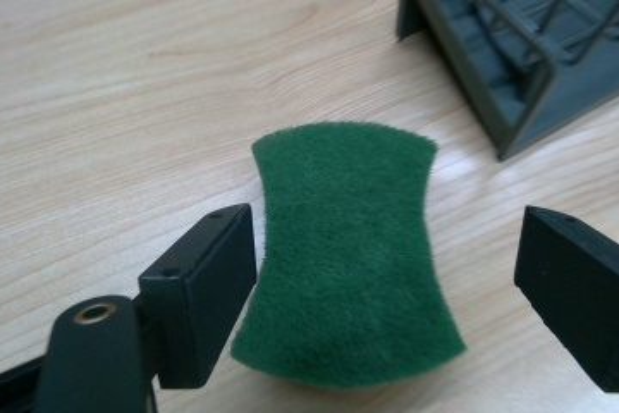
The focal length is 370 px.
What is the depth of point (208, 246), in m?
0.076
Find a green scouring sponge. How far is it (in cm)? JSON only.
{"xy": [349, 324], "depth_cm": 12.3}
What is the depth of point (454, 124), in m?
0.187
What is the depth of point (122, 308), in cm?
6.3
